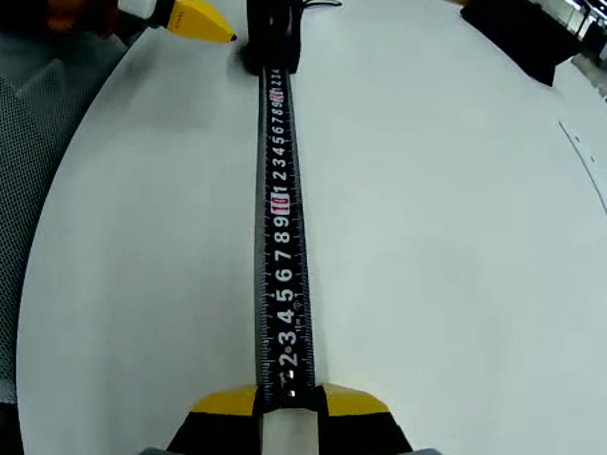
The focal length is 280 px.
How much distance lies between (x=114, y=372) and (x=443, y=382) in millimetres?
182

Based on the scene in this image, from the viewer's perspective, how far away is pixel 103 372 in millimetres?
115

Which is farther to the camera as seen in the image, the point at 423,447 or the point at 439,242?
the point at 439,242

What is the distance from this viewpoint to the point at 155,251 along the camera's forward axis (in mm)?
150

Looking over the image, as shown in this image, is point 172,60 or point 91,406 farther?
point 172,60

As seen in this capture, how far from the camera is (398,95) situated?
221 mm

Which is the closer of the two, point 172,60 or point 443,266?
point 443,266

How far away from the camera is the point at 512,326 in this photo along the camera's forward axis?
13.4cm

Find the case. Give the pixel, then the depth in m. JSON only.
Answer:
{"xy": [275, 27], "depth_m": 0.188}

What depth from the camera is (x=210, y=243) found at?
153 mm

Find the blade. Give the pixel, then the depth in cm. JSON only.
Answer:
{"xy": [283, 232], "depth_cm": 14.4}

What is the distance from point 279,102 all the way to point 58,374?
24.5 cm

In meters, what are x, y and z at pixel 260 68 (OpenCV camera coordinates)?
(-0.035, -0.142, 0.221)

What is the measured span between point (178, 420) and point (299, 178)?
0.151 m

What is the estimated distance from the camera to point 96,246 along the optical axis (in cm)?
15.1

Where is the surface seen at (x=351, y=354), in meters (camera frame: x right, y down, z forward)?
(0.025, 0.062, 0.128)

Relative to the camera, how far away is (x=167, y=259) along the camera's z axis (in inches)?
5.84

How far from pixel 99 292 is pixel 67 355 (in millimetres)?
49

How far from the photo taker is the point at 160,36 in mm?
295
